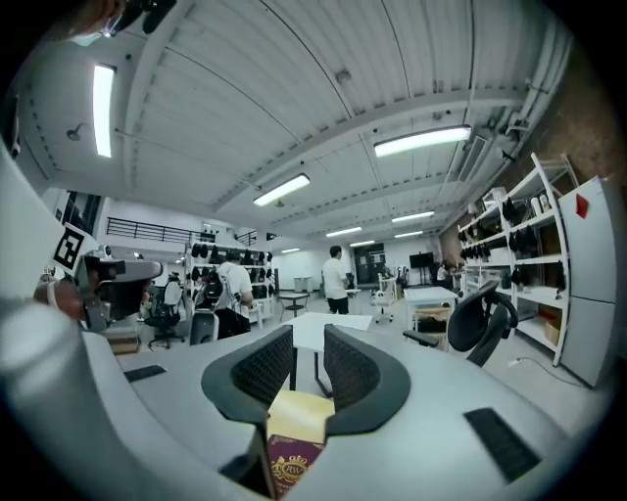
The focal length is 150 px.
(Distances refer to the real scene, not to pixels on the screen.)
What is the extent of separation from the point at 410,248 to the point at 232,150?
544.4 centimetres

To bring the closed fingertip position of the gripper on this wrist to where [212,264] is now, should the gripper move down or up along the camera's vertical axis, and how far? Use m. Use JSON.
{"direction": "down", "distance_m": 0.200}

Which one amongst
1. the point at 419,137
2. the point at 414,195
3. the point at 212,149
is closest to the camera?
the point at 419,137

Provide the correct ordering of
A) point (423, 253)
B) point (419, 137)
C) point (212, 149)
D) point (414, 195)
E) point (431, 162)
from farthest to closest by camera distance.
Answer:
point (423, 253) > point (414, 195) > point (431, 162) > point (212, 149) > point (419, 137)

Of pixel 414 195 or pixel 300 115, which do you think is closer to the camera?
pixel 300 115

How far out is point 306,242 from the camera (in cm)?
492.2

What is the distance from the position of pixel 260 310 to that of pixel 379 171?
3.16 metres

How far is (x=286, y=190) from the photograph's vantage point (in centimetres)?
228.5

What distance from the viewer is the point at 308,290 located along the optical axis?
16.574ft

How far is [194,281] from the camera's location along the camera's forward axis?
2285 mm

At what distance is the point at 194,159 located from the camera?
1.66 meters

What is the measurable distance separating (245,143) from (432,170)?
332.5cm

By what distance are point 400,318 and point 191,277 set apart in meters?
4.36

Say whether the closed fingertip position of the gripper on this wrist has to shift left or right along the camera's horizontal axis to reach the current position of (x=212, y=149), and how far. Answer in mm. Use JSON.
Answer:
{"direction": "left", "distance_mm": 1373}

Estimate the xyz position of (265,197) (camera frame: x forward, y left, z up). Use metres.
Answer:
(2.440, 0.784, 0.962)

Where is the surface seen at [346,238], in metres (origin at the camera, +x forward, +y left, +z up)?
(4.969, -1.211, 0.475)

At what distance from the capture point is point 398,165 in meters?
2.21

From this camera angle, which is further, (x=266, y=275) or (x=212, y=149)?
(x=266, y=275)

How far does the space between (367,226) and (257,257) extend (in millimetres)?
3466

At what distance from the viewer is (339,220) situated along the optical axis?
470.5cm

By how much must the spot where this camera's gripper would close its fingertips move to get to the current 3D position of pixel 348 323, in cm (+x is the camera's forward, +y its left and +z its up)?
(105.5, -32.3, -55.0)

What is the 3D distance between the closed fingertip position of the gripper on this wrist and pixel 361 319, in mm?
1324

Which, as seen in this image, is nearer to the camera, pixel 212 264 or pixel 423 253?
pixel 212 264

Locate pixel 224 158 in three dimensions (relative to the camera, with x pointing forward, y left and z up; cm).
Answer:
(182.0, 129.1, 141.7)

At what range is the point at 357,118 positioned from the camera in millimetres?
1332

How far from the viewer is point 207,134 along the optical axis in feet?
4.40

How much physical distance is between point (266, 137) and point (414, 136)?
1.78 metres
